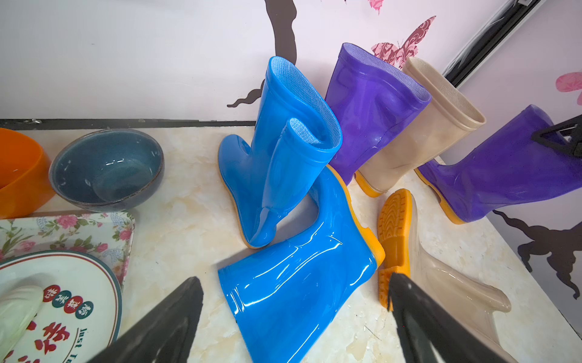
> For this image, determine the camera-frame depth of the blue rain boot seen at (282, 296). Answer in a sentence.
That's 12.7 inches.
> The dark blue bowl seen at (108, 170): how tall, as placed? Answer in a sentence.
I'd say 2.7 inches.
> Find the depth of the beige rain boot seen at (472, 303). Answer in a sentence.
It's about 16.6 inches away.
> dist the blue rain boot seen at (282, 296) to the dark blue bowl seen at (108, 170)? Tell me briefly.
14.1 inches or so.
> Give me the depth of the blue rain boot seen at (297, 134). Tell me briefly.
About 6.8 inches from the camera.
